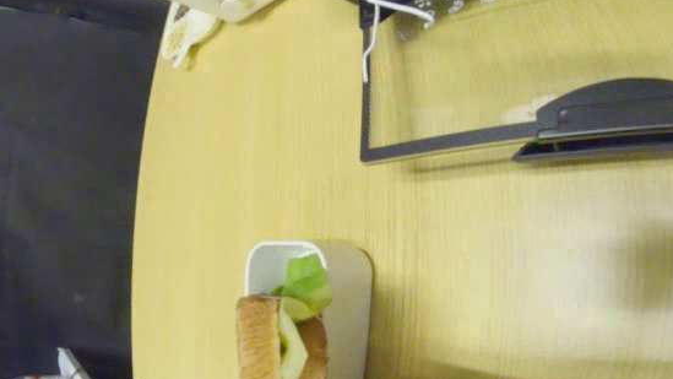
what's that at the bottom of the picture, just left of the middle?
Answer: it's a sandwich with lettuce, sitting in a white container.
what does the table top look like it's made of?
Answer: it looks like pale wood or a wood-effect laminate.
Let me check the distance from the surface at [331, 123] to the surface at [270, 64]. Give it in centimetres. Roughly is fine. Don't use digits.
Answer: Eleven centimetres
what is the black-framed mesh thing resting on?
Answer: on the table
Work out how far the spot seen at [347, 313] is from the camera's viewpoint. Give it in centimetres. Roughly is fine. Don't use digits.
Answer: Twenty centimetres
Compare the depth of the surface at [130, 160] and the pale wooden worktop seen at [248, 153]; which is closer to the camera?
Answer: The pale wooden worktop seen at [248, 153]
